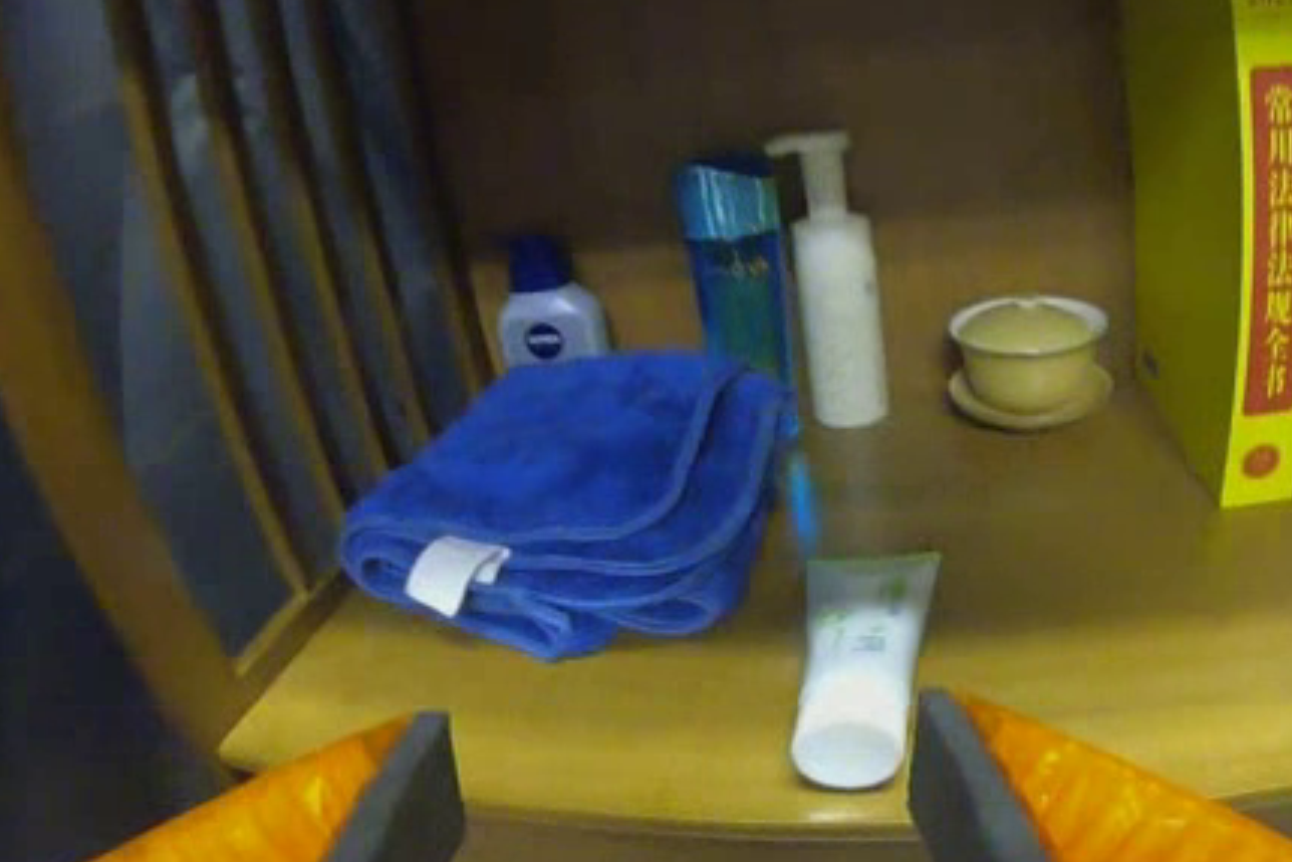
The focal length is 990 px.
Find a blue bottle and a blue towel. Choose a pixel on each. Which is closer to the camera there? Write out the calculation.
Blue bottle: at (727, 185), depth: about 52.4 cm
Blue towel: at (594, 471), depth: about 43.2 cm
Compare the depths: 43.2 < 52.4
Closer: blue towel
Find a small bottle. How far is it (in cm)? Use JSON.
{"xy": [552, 330], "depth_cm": 62.2}
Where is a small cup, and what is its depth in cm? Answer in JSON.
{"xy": [1022, 336], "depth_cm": 52.6}
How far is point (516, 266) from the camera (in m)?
0.616
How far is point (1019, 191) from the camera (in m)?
0.570
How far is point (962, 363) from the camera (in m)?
0.614
